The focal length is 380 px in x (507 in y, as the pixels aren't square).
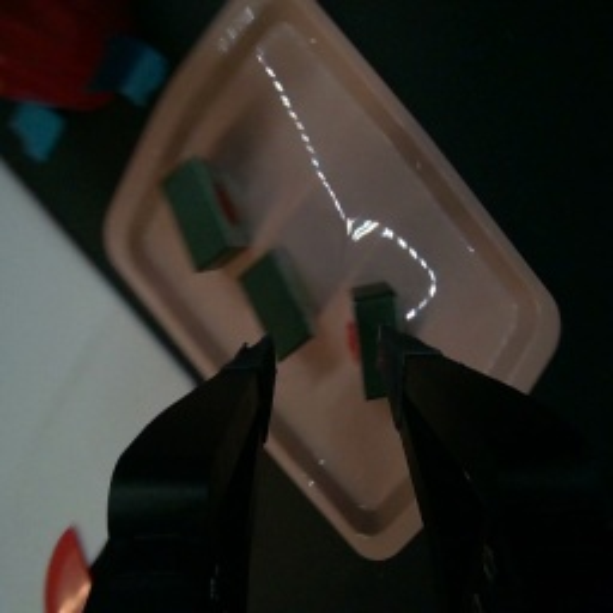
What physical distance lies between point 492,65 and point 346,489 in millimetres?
185

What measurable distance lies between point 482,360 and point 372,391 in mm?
67

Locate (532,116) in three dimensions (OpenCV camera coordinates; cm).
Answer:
(11.4, -7.3, 18.8)

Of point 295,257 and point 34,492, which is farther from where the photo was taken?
point 34,492

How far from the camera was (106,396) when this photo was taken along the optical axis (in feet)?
0.706

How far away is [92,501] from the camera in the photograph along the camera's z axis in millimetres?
221

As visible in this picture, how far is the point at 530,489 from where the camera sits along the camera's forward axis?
0.231 ft

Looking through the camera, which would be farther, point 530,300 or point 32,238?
point 32,238

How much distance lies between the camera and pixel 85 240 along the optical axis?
0.684ft

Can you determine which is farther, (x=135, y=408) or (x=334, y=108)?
(x=135, y=408)

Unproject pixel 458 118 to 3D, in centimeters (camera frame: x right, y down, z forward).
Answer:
(7.7, -7.3, 19.0)

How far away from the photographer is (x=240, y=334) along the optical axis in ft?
0.679

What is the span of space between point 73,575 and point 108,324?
0.120 metres

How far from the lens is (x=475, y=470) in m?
0.082

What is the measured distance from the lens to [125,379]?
0.701ft

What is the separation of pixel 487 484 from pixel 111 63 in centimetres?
21.1

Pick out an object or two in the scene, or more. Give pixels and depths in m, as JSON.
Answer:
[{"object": "pink tray", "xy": [456, 264], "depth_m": 0.196}]

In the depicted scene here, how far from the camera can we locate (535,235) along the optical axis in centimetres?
19.3
